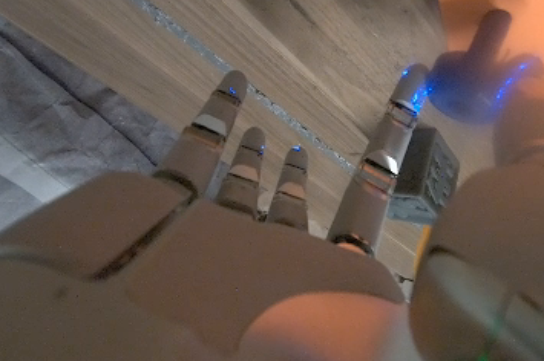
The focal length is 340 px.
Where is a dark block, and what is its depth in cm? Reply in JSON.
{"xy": [428, 178], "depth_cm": 24.5}
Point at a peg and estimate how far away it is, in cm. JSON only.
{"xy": [481, 83], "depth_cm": 12.7}
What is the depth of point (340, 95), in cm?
26.5
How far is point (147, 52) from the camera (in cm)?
32.8
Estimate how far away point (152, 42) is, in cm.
30.5
